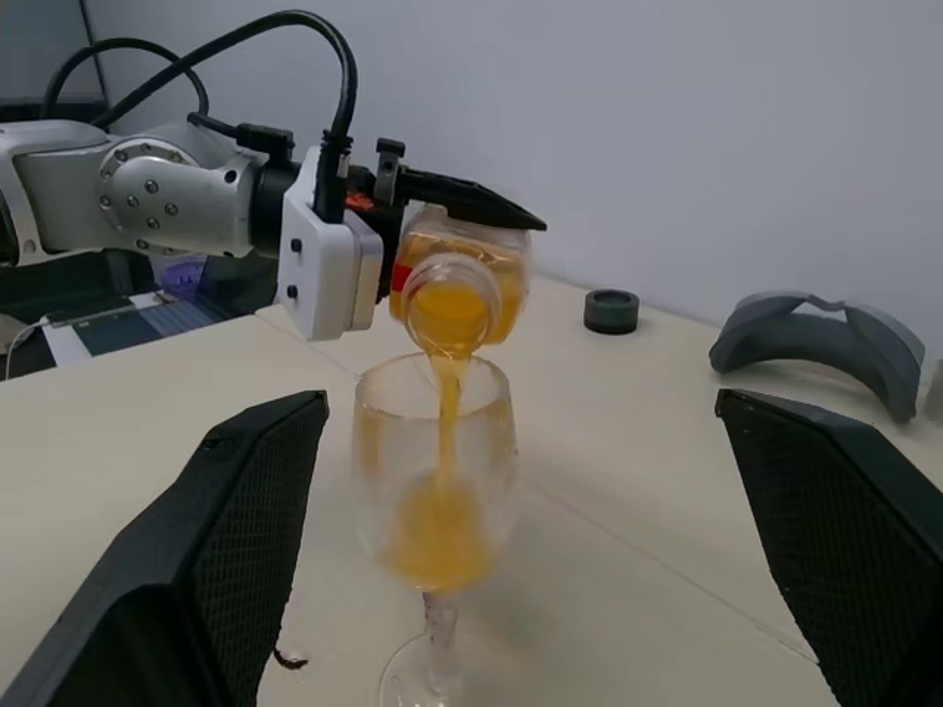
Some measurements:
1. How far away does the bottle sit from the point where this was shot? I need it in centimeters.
23 cm
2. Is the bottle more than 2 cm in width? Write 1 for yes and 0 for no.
1
